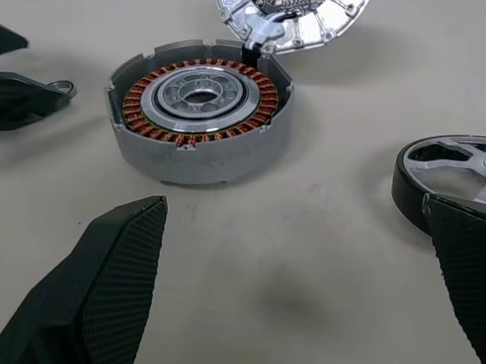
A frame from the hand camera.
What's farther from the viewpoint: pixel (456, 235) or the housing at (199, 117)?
My answer is the housing at (199, 117).
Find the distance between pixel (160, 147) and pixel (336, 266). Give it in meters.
roughly 0.086 meters
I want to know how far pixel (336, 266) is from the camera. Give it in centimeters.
Depth: 14.7 centimeters.
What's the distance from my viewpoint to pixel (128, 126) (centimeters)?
18.5 centimeters from the camera.
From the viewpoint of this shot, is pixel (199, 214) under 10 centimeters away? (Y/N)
N.
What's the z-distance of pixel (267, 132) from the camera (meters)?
0.171 meters.
